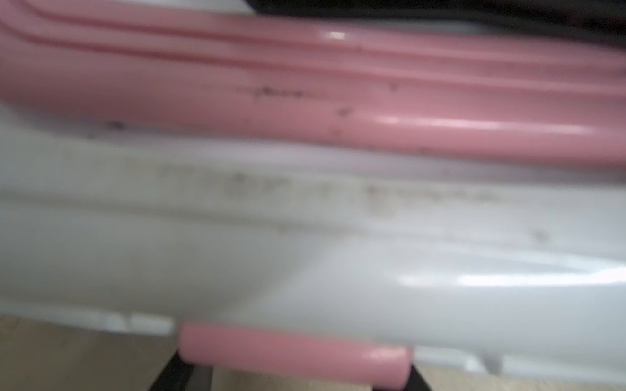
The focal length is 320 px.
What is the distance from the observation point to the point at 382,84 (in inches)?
2.00

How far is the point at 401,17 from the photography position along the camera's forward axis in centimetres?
5.2

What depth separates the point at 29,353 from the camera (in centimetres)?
13.8

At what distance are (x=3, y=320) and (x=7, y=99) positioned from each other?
5.70 inches

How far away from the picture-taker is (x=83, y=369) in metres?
0.138

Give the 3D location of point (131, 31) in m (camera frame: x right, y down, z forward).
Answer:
(-0.030, -0.025, 0.048)

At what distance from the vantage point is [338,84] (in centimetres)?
5.0

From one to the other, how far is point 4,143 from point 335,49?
0.056 meters

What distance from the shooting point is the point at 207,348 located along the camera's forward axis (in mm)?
62

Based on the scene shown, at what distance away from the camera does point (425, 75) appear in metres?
0.052

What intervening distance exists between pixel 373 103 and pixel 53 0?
57 mm

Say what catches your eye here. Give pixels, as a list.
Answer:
- pink latch (293,355)

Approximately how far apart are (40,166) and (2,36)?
23 millimetres

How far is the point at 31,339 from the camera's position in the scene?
13.9 cm

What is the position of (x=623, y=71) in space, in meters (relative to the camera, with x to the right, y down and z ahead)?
(0.050, -0.019, 0.053)
